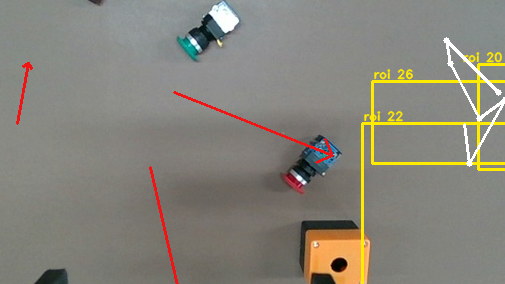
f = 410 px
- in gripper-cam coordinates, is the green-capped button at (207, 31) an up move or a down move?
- up
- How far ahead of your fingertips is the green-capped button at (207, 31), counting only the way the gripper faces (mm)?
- 365 millimeters
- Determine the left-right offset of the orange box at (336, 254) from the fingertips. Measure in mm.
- right by 165 millimeters
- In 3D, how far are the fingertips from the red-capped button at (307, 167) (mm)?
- 407 millimeters
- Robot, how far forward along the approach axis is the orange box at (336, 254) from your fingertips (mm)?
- 352 millimeters
